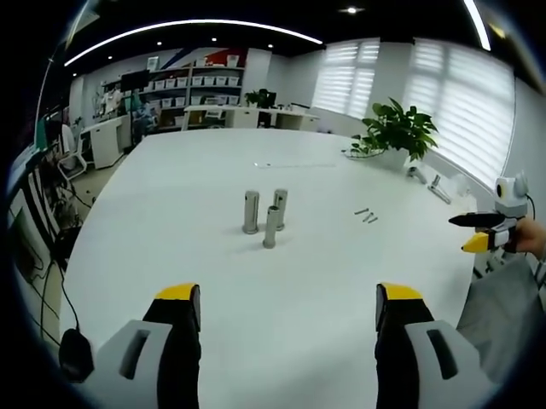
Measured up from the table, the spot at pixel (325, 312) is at 0.00 m.
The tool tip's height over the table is 0.08 m.
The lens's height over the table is 0.19 m.
